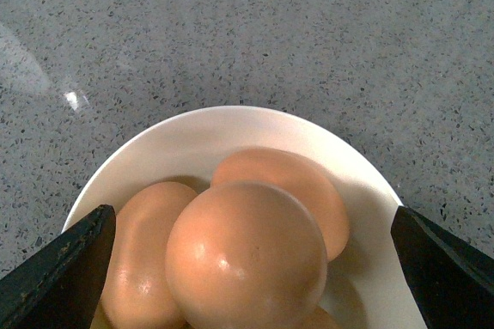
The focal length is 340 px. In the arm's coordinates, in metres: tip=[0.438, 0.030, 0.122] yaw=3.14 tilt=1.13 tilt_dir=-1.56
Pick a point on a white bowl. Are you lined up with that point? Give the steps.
White bowl: at (368, 298)
Going straight down, the gripper lands at: (246, 216)
Offset right in the picture ≈ 0.045 m
Offset up in the picture ≈ -0.016 m
Picture right, in the arm's axes = (cos(yaw), sin(yaw)) = (cos(3.14), sin(3.14)) = (-1.000, 0.002)
Picture up, in the arm's axes = (-sin(yaw), cos(yaw)) = (-0.002, -1.000)
Move = offset right · picture right + offset up · picture up = 0.045 · (-1.000, 0.002) + (-0.016) · (-0.002, -1.000) = (-0.045, 0.016) m
Goal = tip + move = (0.438, 0.030) + (-0.045, 0.016) = (0.393, 0.046) m
Length of the move = √((-0.045)² + 0.016²) = 0.048 m
Lined up (within 0.02 m)? 0.048 ≥ 0.02, so no
